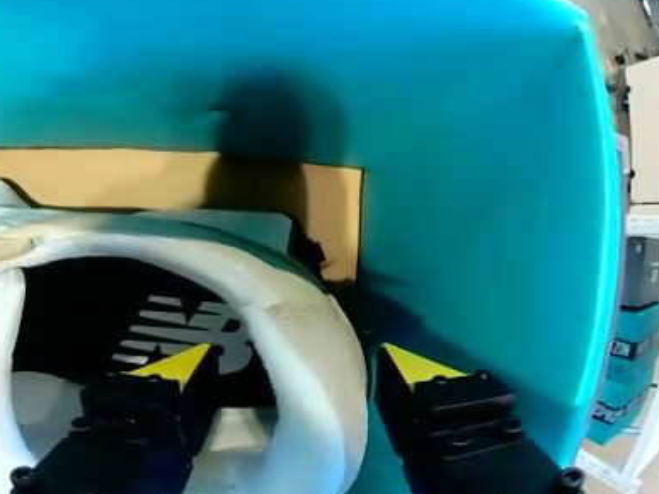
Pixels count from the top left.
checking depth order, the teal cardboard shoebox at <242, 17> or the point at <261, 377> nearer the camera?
the teal cardboard shoebox at <242, 17>
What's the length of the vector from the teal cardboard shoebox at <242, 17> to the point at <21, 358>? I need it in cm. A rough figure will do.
approximately 15 cm
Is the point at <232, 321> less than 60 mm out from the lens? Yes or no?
no
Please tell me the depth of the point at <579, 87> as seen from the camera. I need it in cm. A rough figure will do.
approximately 6 cm
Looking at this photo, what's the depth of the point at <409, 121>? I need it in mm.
approximately 118 mm
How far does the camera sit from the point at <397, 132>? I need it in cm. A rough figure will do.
approximately 13 cm
